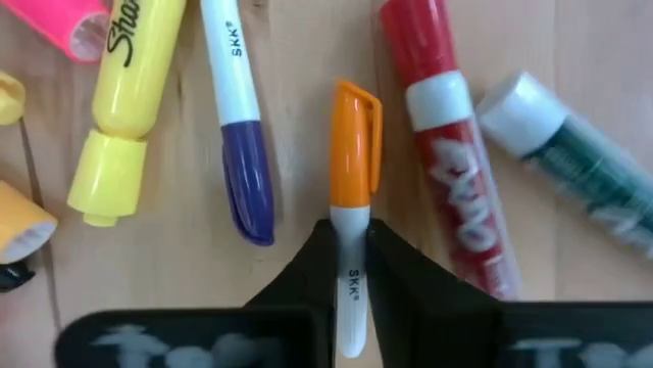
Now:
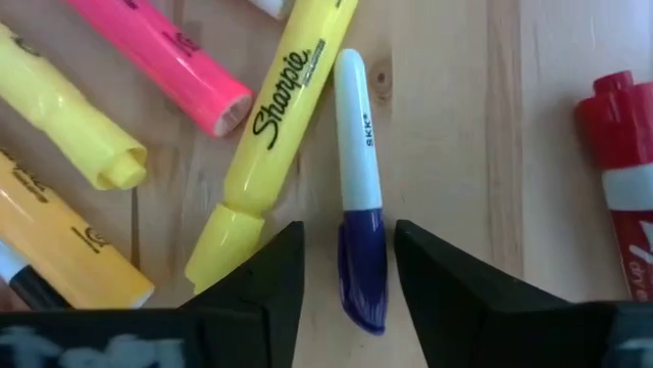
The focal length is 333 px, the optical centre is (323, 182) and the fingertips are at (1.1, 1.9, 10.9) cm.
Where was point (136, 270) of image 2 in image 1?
[33, 204]
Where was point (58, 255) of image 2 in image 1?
out of view
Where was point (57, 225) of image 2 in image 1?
out of view
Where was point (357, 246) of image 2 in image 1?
[236, 159]
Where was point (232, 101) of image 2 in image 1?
[84, 18]
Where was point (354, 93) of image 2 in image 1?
[216, 0]
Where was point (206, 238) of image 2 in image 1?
[83, 166]
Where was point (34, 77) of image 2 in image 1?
out of view
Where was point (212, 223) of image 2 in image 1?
[87, 150]
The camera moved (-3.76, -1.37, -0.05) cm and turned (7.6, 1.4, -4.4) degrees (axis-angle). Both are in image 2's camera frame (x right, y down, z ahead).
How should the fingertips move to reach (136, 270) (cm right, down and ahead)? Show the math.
Match in image 1: (33, 204)
Lens distortion: small
Without the rotation = (33, 204) rotated by (-7.6, -1.4, 4.4) degrees = (12, 226)
Parallax in x = 12 − 136 = -124 px
Pixels from centre = 12 − 323 = -311 px
Depth = (focal length × move right − pixels from centre × move ahead) / parallax = (333 × (-3.76) − (-311) × (-0.05)) / (-124) = (-1252.08 − 15.55) / (-124) = -1267.63 / (-124) = 10.2 cm
Right of the camera = (x − centre x) × depth / focal length = (136 − 323) × 10.2 / 333 = -5.7 cm
Down from the camera = (y − centre y) × depth / focal length = (270 − 182) × 10.2 / 333 = 2.7 cm
From the fingertips = (right, down, depth) − fingertips = (-5.7, 2.7, 10.2) − (1.1, 1.9, 10.9) = (-6.8, 0.8, -0.7) cm
If I closed now, would that point be between the fingertips? no
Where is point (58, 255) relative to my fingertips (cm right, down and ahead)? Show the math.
Match in image 1: out of view, so can't triangulate
Estimated depth ≈ 9.3 cm
Right of the camera = (x − centre x) × depth / focal length = (58 − 323) × 9.3 / 333 = -7.4 cm
Down from the camera = (y − centre y) × depth / focal length = (255 − 182) × 9.3 / 333 = 2.0 cm
From the fingertips = (right, down, depth) − fingertips = (-7.4, 2.0, 9.3) − (1.1, 1.9, 10.9) = (-8.5, 0.1, -1.6) cm
If I closed now, would that point be between the fingertips? no
